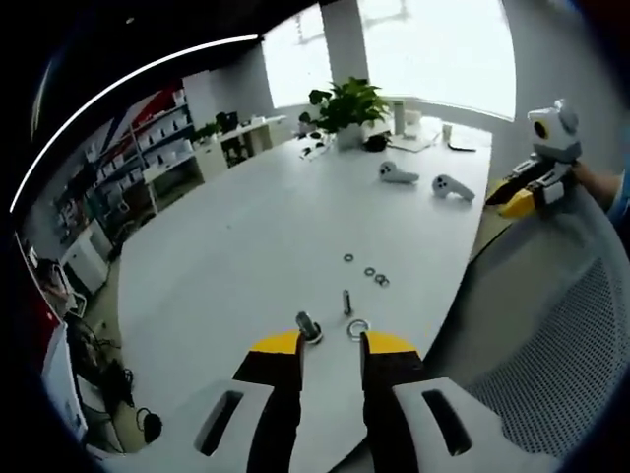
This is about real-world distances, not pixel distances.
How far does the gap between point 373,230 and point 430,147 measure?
711 mm

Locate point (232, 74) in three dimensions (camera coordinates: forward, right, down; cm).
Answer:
(349.1, -234.5, -404.9)

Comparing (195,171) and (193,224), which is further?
(195,171)

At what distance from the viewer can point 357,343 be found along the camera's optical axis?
282mm

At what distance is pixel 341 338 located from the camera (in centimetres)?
29.2

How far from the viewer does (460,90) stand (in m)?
1.399

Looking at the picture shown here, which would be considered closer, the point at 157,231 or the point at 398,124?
the point at 157,231

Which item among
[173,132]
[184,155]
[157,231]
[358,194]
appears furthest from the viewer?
[173,132]

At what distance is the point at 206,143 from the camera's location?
2.603 meters

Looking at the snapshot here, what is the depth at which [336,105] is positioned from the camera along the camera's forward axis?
2.628 ft

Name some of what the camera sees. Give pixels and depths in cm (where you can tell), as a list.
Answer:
- metal ring (356, 329)
- white table (246, 236): 52.3 cm
- potted plant (341, 107): 80.2 cm
- thin upright pin (346, 302): 29.4 cm

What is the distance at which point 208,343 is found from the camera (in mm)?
302

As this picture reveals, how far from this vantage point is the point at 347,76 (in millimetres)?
2135

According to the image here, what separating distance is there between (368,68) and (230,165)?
2.825 meters

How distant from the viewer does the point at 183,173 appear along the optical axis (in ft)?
12.497

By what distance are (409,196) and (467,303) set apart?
13.62 inches

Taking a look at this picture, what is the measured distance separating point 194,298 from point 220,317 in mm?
103

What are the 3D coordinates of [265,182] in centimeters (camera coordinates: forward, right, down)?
(78.0, -25.1, -22.6)
